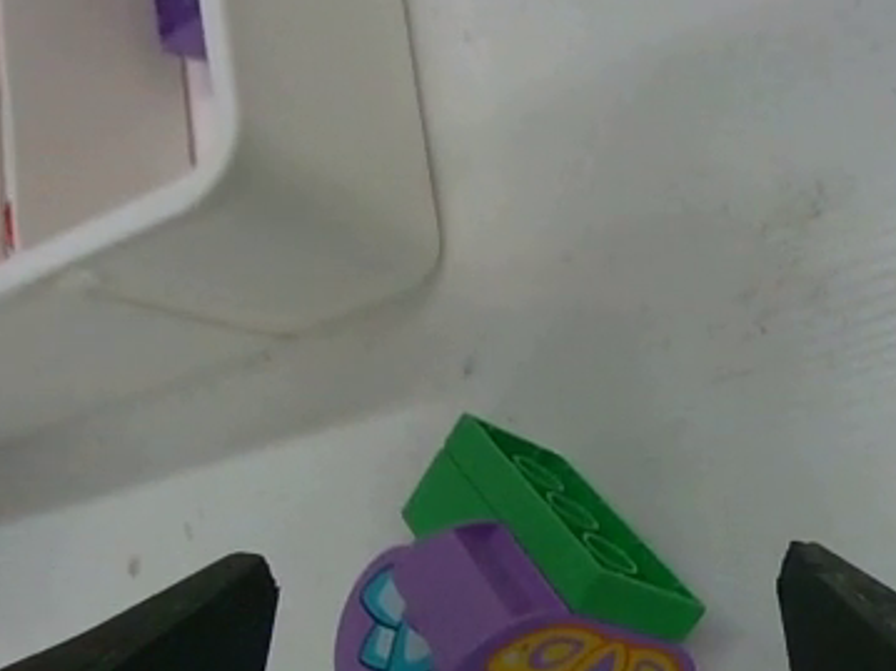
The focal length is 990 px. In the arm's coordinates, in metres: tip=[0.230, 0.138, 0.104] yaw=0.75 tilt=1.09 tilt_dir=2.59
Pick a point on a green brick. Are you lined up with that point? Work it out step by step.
Green brick: at (600, 569)
Where the gripper would land if it went straight down: (623, 572)
Offset right in the image ~ -0.002 m
Offset up in the image ~ 0.001 m
Image right, in the arm's axes = (cos(yaw), sin(yaw)) = (cos(0.75), sin(0.75)) = (0.732, 0.682)
Image up, in the arm's axes = (-sin(yaw), cos(yaw)) = (-0.682, 0.732)
Move = offset right * image right + offset up * image up = -0.002 * (0.732, 0.682) + 0.001 * (-0.682, 0.732) = (-0.002, -0.001) m
Goal = tip + move = (0.230, 0.138) + (-0.002, -0.001) = (0.228, 0.137) m
Length of the move = sqrt((-0.002)**2 + (-0.001)**2) = 0.002 m
Lined up (within 0.02 m)? 0.002 < 0.02, so yes
